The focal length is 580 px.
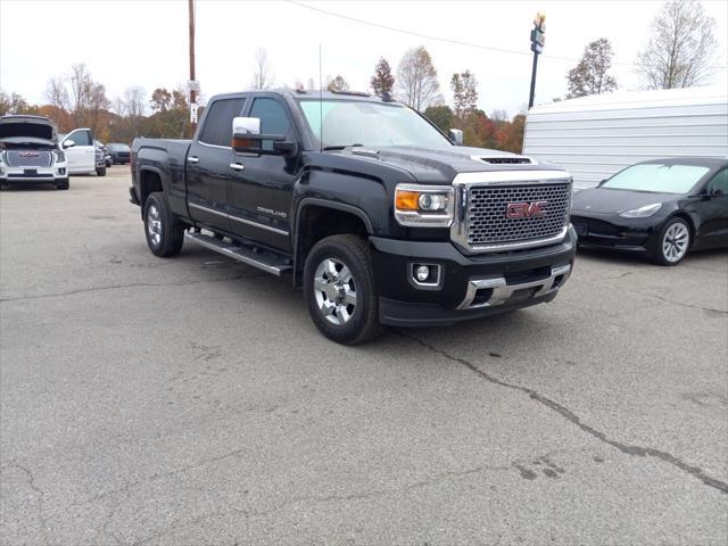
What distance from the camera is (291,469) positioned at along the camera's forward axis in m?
2.89

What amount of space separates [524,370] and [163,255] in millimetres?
5322

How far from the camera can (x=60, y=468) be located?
2.88 metres

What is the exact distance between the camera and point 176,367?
13.5 feet

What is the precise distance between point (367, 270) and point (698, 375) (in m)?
2.52

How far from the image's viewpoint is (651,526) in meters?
2.54

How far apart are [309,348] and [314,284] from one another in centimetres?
54

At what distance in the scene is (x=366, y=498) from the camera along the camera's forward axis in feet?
8.78

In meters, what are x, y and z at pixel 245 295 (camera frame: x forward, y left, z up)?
(6.09, 1.24, -0.23)

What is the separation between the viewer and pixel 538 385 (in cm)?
397

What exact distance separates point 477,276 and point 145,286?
12.9 ft

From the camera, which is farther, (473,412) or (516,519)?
(473,412)

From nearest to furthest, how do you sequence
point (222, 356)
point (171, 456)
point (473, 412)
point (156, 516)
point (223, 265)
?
1. point (156, 516)
2. point (171, 456)
3. point (473, 412)
4. point (222, 356)
5. point (223, 265)

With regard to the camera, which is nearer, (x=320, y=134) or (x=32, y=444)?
(x=32, y=444)

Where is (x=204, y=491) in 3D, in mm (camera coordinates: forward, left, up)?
(2703, 742, -1016)

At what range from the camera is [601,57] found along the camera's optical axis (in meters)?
42.5

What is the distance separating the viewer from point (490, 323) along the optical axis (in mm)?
5270

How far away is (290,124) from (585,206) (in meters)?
5.29

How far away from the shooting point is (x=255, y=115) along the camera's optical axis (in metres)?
5.84

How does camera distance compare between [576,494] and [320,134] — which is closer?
[576,494]

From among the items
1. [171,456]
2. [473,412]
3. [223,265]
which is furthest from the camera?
[223,265]

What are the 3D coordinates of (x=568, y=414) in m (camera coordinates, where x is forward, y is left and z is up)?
(3.55, -1.24, -0.86)

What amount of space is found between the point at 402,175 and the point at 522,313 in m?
2.31
